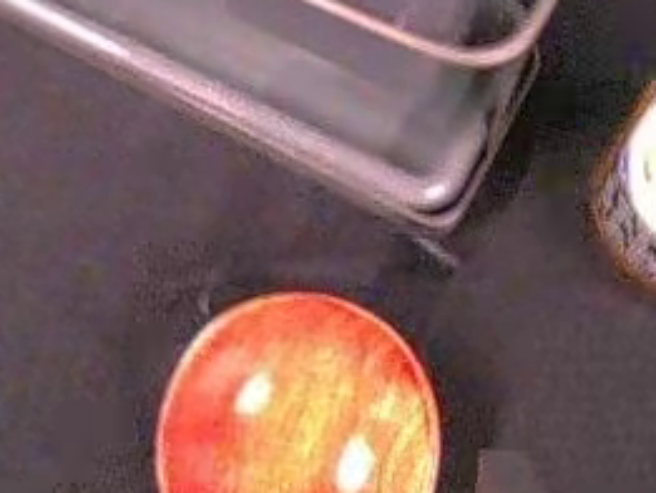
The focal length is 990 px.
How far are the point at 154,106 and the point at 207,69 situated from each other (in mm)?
22

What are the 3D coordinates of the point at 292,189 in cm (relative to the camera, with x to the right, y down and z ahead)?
(-1.0, -1.5, 26.4)

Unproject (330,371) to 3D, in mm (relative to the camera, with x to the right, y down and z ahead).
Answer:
(0, 27, 224)

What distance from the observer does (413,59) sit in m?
0.224

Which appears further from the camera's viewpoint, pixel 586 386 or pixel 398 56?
pixel 586 386

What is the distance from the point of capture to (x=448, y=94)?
0.830 ft

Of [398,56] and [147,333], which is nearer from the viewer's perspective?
[398,56]

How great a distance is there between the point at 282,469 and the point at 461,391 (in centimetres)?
5.1

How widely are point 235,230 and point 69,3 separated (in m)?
0.079

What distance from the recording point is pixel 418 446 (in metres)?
0.219

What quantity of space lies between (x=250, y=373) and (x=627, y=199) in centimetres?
9.2

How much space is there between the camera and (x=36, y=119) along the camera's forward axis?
0.268 m

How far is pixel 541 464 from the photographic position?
0.794ft

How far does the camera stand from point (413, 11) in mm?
201

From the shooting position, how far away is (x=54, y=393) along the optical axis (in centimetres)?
24.3

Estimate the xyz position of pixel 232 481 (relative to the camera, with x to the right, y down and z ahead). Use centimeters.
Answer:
(-2.1, 4.9, 21.7)

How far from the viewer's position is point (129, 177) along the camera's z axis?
26.3cm

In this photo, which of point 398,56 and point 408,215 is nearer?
point 398,56

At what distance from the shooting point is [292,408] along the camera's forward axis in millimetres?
223

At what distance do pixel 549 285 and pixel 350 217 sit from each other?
52 millimetres

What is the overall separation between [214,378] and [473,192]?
0.085 meters
